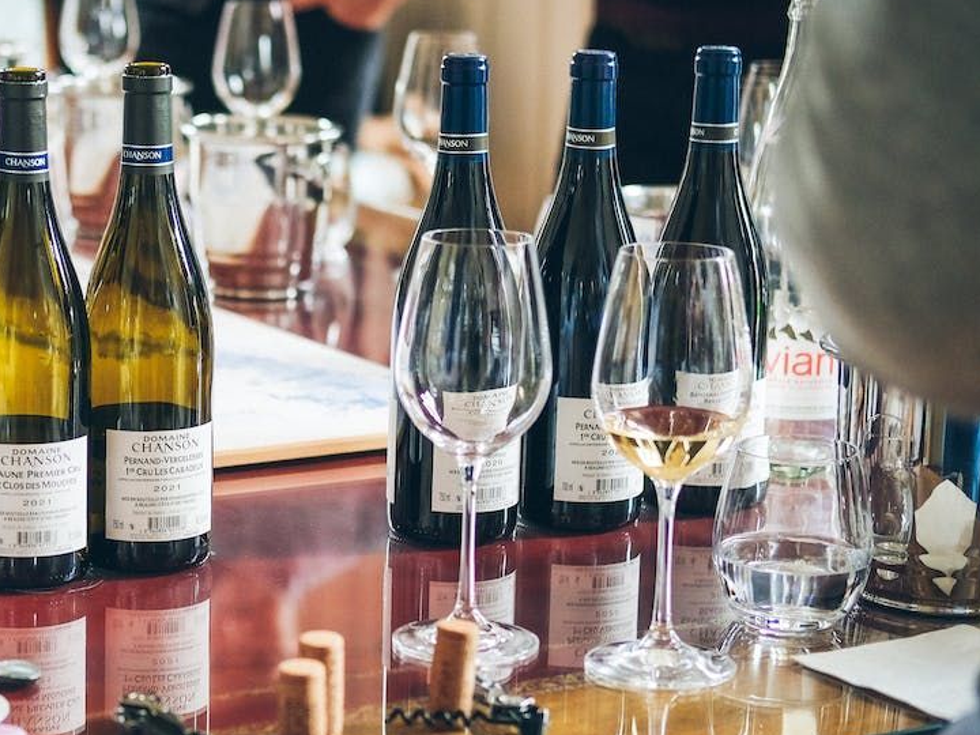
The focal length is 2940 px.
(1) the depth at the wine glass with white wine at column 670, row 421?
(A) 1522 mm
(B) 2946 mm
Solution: A
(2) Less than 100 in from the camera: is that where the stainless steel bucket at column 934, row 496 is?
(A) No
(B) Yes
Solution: B
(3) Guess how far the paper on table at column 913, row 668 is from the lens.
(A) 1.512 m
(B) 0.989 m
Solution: A
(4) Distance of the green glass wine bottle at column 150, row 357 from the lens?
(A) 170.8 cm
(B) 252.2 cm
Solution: A
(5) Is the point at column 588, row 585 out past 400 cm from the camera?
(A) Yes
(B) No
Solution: B
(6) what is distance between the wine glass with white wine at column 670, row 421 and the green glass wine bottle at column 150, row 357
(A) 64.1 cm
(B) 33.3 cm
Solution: B
